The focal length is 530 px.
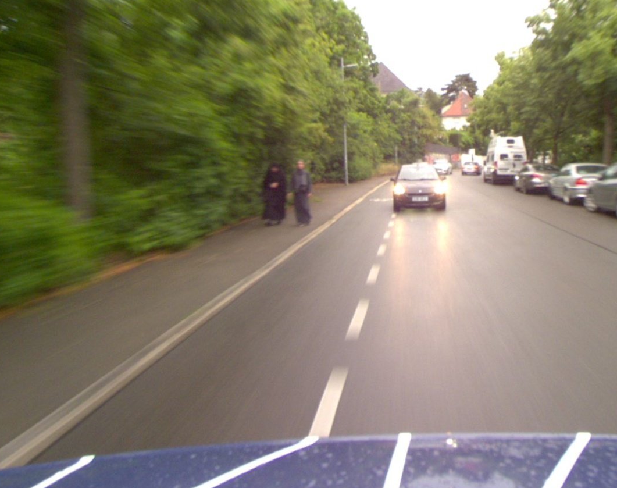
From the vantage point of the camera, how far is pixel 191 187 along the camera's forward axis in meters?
9.73

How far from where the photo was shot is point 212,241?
11413 millimetres

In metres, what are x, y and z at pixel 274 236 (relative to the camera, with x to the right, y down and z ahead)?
(-0.63, -0.21, 12.01)

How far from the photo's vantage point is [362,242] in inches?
435

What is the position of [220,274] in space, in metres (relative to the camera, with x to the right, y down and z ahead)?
(-1.18, 0.41, 8.20)

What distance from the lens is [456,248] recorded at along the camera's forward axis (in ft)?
31.6

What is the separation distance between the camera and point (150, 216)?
974 centimetres

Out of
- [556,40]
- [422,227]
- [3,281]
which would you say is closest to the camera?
[3,281]

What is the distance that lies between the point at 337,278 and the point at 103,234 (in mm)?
3394

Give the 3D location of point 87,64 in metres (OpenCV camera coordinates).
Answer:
(-3.50, -2.97, 9.17)

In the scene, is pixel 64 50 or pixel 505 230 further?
pixel 505 230

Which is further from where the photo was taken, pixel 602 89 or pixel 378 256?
pixel 602 89

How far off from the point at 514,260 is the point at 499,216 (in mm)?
6445

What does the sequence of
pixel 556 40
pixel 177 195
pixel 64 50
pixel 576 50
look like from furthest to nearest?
1. pixel 556 40
2. pixel 576 50
3. pixel 177 195
4. pixel 64 50

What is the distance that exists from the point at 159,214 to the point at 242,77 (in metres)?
4.49

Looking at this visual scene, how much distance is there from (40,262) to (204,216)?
448 centimetres

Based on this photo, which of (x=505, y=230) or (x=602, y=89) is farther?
(x=602, y=89)

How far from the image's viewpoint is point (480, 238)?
10597 mm

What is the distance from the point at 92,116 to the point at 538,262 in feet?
25.7

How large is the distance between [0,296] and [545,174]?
20.3 meters

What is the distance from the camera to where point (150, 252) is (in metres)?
9.01

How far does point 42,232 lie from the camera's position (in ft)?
20.8

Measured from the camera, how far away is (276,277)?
819 cm
